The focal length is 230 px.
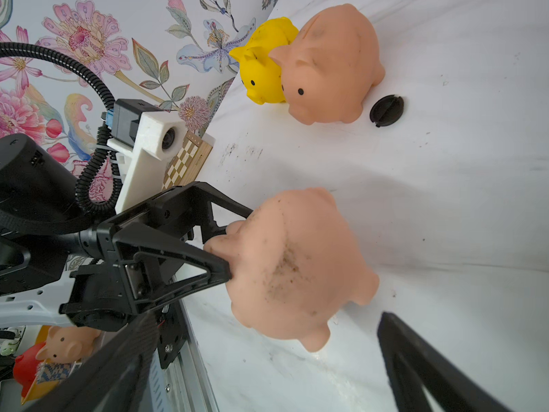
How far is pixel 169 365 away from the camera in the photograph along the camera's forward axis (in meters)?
0.362

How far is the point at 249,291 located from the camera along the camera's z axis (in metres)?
0.150

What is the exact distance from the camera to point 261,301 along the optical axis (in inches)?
5.80

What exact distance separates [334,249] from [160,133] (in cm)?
14.1

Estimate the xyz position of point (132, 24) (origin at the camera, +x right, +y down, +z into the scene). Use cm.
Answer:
(-31.4, -37.2, 48.0)

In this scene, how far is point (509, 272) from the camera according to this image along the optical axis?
16.5 centimetres

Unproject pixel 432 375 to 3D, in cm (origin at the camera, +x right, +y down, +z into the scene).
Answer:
(4.5, 4.5, 7.0)

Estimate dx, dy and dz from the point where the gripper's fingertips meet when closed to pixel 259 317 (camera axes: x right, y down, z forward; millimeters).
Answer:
(-7, 19, 53)

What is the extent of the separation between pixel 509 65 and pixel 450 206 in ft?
0.410

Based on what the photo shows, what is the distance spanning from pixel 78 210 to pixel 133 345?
16.8cm

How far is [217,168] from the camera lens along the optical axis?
1.575 ft

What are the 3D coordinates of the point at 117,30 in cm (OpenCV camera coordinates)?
(-34.0, -35.4, 47.0)

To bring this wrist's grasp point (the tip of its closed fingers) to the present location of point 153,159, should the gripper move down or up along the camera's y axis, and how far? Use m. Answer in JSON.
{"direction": "up", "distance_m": 0.082}

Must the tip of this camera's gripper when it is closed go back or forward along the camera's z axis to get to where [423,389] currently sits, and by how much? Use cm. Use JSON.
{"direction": "back", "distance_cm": 1.7}

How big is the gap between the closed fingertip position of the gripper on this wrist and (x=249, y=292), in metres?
0.054

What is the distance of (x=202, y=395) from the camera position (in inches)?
12.11

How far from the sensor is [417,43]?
0.869ft

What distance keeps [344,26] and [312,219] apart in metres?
0.191

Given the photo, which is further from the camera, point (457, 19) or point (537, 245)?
point (457, 19)

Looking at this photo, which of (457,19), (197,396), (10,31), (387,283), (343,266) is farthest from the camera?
(10,31)

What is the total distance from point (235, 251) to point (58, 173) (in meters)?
0.160

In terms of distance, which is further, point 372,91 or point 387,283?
point 372,91

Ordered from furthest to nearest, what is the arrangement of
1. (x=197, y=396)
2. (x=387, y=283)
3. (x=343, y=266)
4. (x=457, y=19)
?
(x=197, y=396)
(x=457, y=19)
(x=387, y=283)
(x=343, y=266)

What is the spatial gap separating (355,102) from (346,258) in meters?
0.174

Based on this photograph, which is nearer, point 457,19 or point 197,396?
point 457,19

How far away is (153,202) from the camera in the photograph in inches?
7.53

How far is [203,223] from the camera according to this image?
0.247 m
